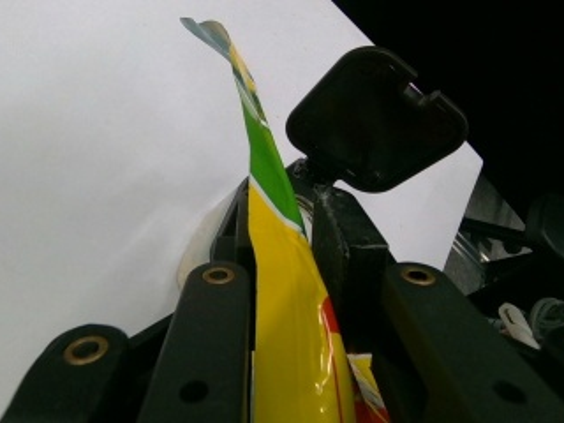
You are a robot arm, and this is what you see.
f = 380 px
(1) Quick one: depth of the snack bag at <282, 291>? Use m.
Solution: I'd estimate 0.08 m.
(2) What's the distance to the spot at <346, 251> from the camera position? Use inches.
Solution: It's 3 in away.
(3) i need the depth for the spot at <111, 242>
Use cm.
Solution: 24 cm.
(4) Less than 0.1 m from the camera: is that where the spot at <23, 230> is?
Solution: no
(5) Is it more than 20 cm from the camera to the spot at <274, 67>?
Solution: yes
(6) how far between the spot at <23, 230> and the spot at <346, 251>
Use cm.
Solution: 21 cm or so.
